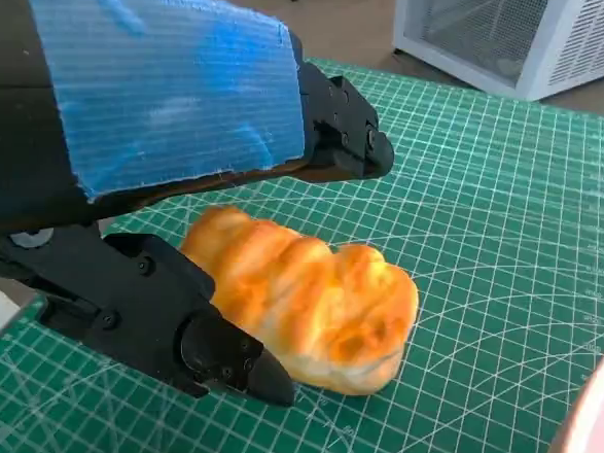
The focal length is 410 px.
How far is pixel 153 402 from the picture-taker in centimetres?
17.6

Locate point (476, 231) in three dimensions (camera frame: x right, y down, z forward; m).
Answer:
(0.099, 0.003, 0.225)

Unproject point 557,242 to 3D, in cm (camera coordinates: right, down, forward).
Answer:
(14.0, 0.9, 21.7)

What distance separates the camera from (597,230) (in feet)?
0.72

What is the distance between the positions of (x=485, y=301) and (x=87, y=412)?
19.1cm

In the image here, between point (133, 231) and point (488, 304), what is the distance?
20.1 centimetres

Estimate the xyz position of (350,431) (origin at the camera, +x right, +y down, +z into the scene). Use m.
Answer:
(0.020, 0.084, 0.163)

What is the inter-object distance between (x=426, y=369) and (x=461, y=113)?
0.20 m

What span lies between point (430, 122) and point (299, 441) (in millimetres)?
228

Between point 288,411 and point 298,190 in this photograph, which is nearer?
point 288,411

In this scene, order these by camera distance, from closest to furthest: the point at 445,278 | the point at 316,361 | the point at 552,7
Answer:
the point at 316,361
the point at 445,278
the point at 552,7

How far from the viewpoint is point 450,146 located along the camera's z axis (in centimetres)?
27.2

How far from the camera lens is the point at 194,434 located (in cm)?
16.6

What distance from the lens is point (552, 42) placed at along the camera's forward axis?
89.8 centimetres

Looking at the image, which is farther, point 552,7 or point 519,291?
point 552,7

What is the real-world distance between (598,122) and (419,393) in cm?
24.1

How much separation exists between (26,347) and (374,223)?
190 millimetres

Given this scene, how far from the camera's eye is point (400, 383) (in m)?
0.17

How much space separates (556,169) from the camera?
253 millimetres

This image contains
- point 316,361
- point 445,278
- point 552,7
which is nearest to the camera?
point 316,361

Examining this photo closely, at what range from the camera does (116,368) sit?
187 mm

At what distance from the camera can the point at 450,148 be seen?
0.891ft

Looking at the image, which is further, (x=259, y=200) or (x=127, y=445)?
(x=259, y=200)
